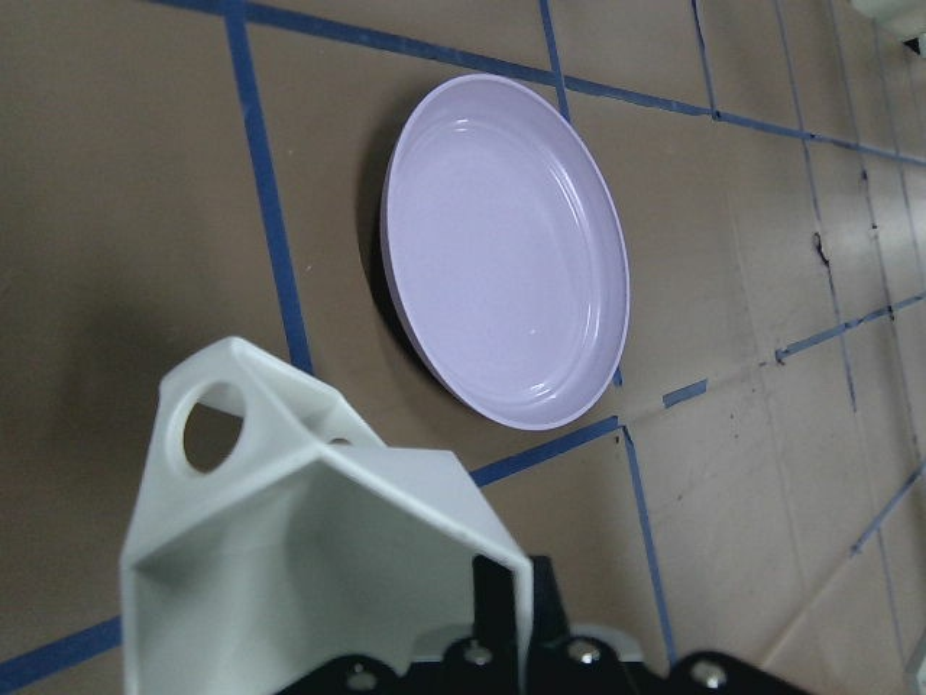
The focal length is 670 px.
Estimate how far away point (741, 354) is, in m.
0.607
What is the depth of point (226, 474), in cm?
15.3
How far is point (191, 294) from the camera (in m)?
0.265
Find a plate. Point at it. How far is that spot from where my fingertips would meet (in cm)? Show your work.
Where the fingertips would meet: at (518, 590), depth: about 16.0 cm
Plate: at (507, 254), depth: about 39.2 cm
Forward = object depth - fingertip depth = 39.2 - 16.0 = 23.2 cm
Right of the fingertips: about 1.0 cm
Down from the fingertips: about -11.3 cm
Straight-line distance = sqrt(forward^2 + right^2 + down^2) = sqrt(23.2^2 + 1.0^2 + (-11.3)^2) = 25.8 cm
